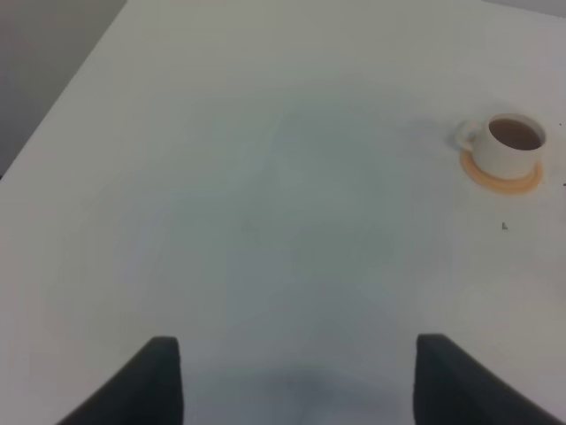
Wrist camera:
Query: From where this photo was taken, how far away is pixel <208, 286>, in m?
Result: 0.406 meters
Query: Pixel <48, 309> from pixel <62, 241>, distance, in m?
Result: 0.060 meters
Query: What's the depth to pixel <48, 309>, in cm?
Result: 38.8 centimeters
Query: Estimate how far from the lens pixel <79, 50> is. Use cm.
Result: 78.9 centimeters
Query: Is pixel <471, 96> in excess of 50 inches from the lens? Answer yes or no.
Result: No
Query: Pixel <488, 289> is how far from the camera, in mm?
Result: 416 millimeters
